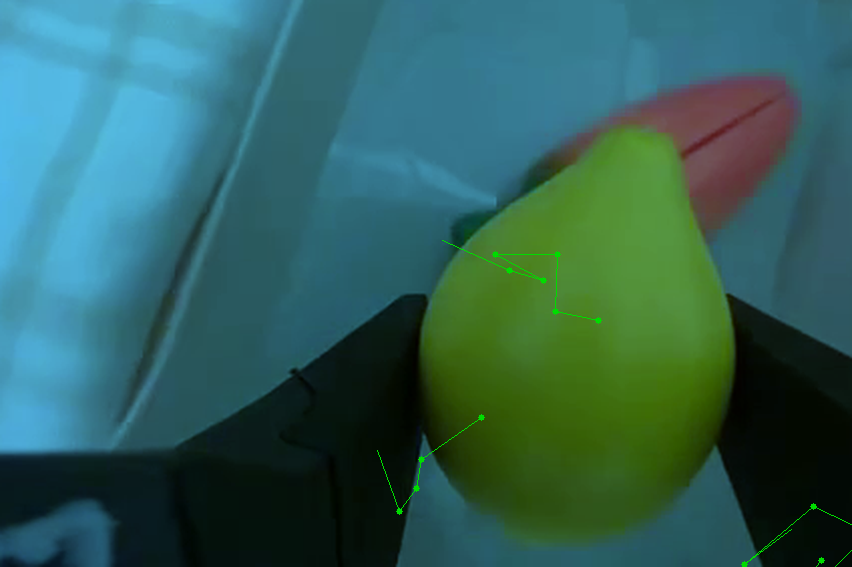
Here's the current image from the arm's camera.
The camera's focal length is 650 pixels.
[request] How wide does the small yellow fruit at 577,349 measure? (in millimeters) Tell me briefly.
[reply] Something like 40 mm.
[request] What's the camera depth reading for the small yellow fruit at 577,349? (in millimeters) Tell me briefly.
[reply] Around 72 mm.
